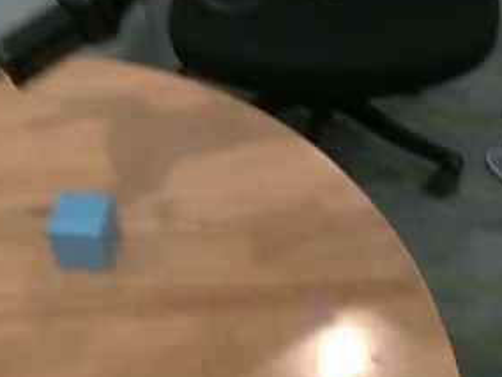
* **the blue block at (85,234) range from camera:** 36cm
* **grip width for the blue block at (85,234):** 4cm
